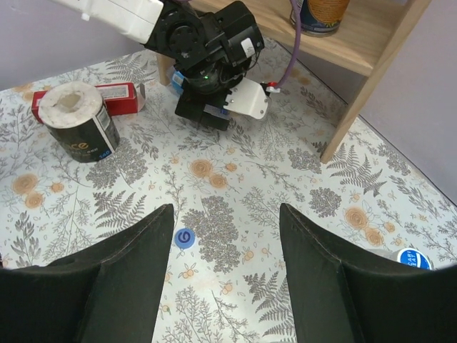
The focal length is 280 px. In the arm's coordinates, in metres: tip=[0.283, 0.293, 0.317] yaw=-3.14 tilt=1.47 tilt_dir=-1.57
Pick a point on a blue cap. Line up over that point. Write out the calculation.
Blue cap: pixel (184, 237)
Going straight down, the gripper lands at: (214, 306)
Error right in the picture: about -0.051 m
Error up in the picture: about 0.096 m
Picture right, in the arm's axes = (cos(yaw), sin(yaw)) = (cos(-3.14), sin(-3.14)) = (-1.000, -0.002)
Picture up, in the arm's axes = (-sin(yaw), cos(yaw)) = (0.002, -1.000)
Move = error right * picture right + error up * picture up = -0.051 * (-1.000, -0.002) + 0.096 * (0.002, -1.000) = (0.051, -0.096) m
Target = tip + move = (0.283, 0.293) + (0.051, -0.096) = (0.334, 0.197) m
Length of the move = sqrt(0.051^2 + (-0.096)^2) = 0.109 m
Lined up to begin with (within 0.02 m)? 0.109 >= 0.02, so no
